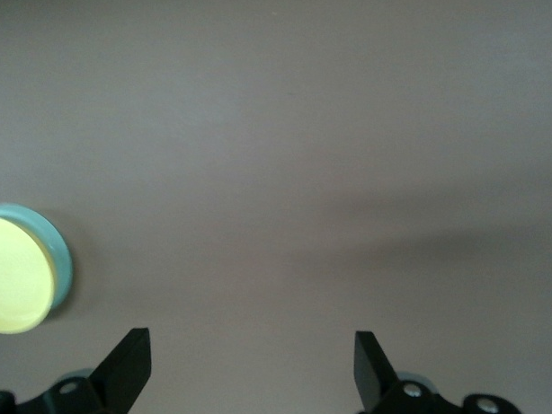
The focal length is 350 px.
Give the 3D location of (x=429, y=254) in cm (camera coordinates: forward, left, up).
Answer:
(47.1, -21.0, -6.5)

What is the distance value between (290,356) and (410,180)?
1.024 ft

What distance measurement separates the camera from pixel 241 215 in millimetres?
494

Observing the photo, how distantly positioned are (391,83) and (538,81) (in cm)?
17.4

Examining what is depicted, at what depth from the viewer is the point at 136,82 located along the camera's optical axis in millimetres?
477

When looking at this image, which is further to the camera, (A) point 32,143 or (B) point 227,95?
(A) point 32,143

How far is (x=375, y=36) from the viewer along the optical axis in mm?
431

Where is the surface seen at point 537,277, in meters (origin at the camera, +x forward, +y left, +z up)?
(0.460, -0.353, -0.096)

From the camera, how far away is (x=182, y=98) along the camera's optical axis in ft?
1.555

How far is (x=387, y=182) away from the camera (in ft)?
1.508

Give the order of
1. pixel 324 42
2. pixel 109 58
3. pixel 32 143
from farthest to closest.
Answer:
pixel 32 143
pixel 109 58
pixel 324 42

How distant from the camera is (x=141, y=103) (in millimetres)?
482

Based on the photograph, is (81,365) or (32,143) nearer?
(32,143)

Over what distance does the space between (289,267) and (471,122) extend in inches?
11.99

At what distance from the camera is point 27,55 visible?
488mm

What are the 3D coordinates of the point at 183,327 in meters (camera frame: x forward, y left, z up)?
(0.537, 0.143, -0.187)

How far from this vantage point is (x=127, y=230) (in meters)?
0.519

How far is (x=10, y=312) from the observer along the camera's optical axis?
1.698ft

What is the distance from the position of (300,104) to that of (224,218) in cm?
18.9

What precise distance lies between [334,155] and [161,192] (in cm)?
25.0

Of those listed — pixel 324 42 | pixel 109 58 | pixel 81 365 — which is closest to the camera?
pixel 324 42

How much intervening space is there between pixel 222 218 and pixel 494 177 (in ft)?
1.200
